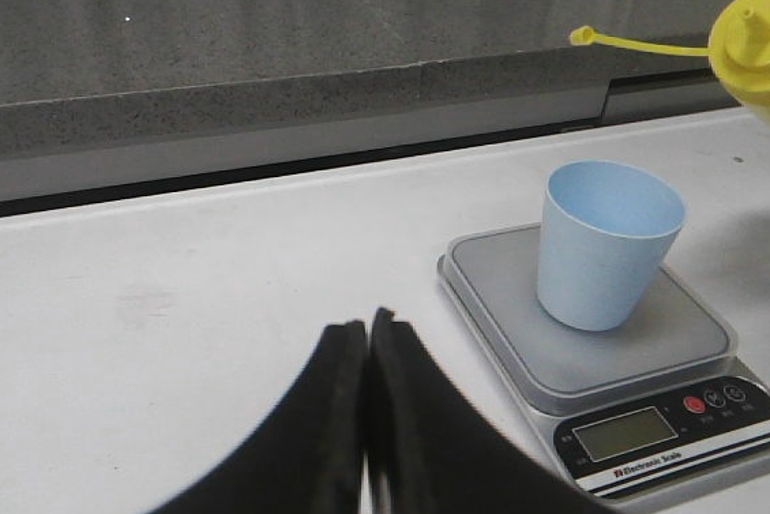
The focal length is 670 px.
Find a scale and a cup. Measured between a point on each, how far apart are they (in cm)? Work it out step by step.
Scale: pixel (671, 338), depth: about 40.7 cm
Cup: pixel (608, 243), depth: about 35.4 cm
Offset in the image plane: about 8.3 cm
Depth offset = 40.7 - 35.4 = 5.3 cm
Total distance = sqrt(offset in the image plane^2 + depth offset^2) = sqrt(8.3^2 + 5.3^2) = 9.8 cm
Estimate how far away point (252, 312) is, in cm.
46.1
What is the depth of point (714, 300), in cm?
48.4
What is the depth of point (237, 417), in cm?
39.0
